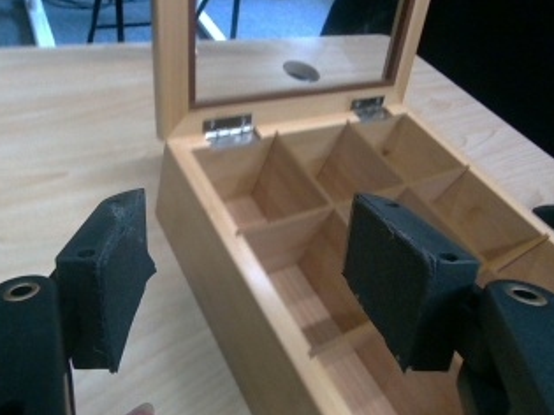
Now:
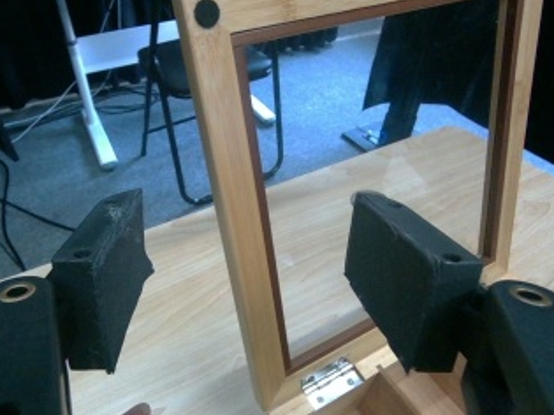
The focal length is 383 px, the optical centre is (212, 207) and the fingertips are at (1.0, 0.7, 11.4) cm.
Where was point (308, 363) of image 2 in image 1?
[212, 106]
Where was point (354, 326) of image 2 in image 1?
[264, 92]
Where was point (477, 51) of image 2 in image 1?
out of view
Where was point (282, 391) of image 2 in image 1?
[183, 124]
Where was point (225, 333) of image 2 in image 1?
[140, 132]
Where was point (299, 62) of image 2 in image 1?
out of view
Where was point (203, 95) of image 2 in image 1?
out of view
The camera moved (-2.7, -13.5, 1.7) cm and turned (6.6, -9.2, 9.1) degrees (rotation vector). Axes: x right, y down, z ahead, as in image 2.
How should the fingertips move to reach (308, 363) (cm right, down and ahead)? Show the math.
Same point in image 1: (212, 106)
Lens distortion: small
Corrected for the turn = (212, 106) rotated by (-6.6, 9.2, -9.1) degrees = (261, 148)
Shift in y = 148 - 363 = -215 px
Pixels from centre = 148 - 207 = -59 px
Depth = (focal length * move down - pixels from centre * move ahead) / shift = (383 * (-13.5) - (-59) * 1.7) / (-215) = (-5170.5 - (-100.3)) / (-215) = -5070.2 / (-215) = 23.6 cm
Right of the camera = (x - centre x) * depth / focal length = (308 - 212) * 23.6 / 383 = 5.9 cm
Down from the camera = (y - centre y) * depth / focal length = (363 - 207) * 23.6 / 383 = 9.6 cm
Offset = (right, down, depth) - fingertips = (5.9, 9.6, 23.6) - (1.0, 0.7, 11.4) = (4.9, 8.9, 12.2) cm
Between the fingers? no
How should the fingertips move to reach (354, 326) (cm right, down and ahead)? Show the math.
Same point in image 1: (264, 92)
Lens distortion: small
Corrected for the turn = (264, 92) rotated by (-6.6, 9.2, -9.1) degrees = (310, 124)
Shift in y = 124 - 326 = -202 px
Pixels from centre = 124 - 207 = -83 px
Depth = (focal length * move down - pixels from centre * move ahead) / shift = (383 * (-13.5) - (-83) * 1.7) / (-202) = (-5170.5 - (-141.1)) / (-202) = -5029.4 / (-202) = 24.9 cm
Right of the camera = (x - centre x) * depth / focal length = (354 - 212) * 24.9 / 383 = 9.2 cm
Down from the camera = (y - centre y) * depth / focal length = (326 - 207) * 24.9 / 383 = 7.7 cm
Offset = (right, down, depth) - fingertips = (9.2, 7.7, 24.9) - (1.0, 0.7, 11.4) = (8.2, 7.0, 13.5) cm
Between the fingers? no
